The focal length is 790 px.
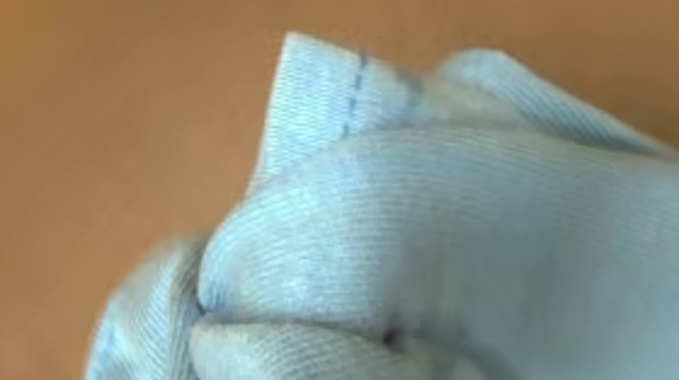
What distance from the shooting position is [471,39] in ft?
0.70

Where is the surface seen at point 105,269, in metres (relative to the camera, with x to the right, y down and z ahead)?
(-0.067, 0.023, 0.224)

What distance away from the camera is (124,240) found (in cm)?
22.4

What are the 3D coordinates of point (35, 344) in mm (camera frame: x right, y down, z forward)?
(-88, 45, 226)

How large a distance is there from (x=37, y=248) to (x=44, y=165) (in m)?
0.03

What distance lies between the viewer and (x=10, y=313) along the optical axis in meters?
0.23

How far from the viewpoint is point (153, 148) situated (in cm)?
22.6

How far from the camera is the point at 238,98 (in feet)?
0.73

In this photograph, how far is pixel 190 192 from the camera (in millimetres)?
222

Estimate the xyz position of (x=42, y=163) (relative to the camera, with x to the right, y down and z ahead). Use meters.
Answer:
(-0.090, -0.008, 0.232)

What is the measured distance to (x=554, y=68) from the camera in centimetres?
20.7

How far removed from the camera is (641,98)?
0.664 feet

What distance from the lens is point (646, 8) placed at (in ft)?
0.67
